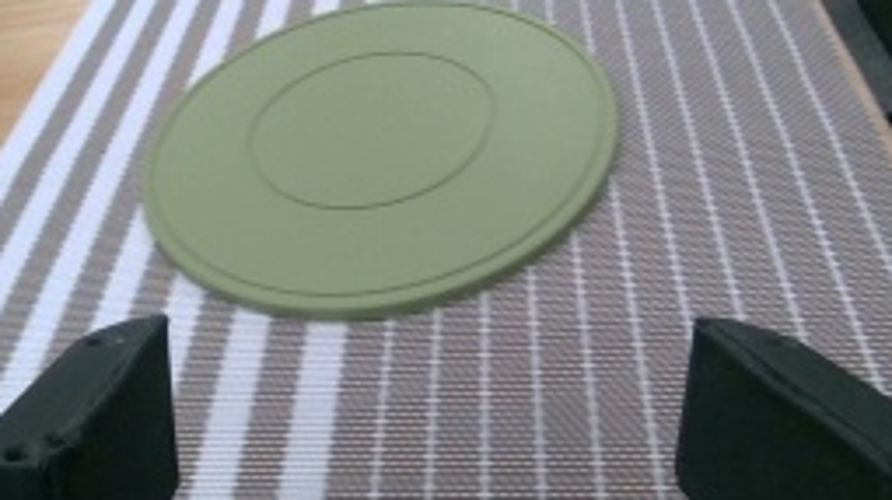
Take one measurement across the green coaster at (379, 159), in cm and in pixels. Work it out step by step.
Physical span ≈ 15.3 cm
Edges: (152, 160), (610, 160)
Span in the image = 610 − 152 = 458 px
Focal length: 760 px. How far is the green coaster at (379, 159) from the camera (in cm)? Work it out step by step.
Depth = focal length × physical span ÷ span in the image = 760 × 15.3 ÷ 458 = 25.4 cm
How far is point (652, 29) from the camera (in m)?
0.272
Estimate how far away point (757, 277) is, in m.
0.197
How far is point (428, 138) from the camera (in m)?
0.250
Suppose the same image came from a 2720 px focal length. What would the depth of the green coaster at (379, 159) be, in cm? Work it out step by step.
Depth = focal length × physical span ÷ span in the image = 2720 × 15.3 ÷ 458 = 90.9 cm
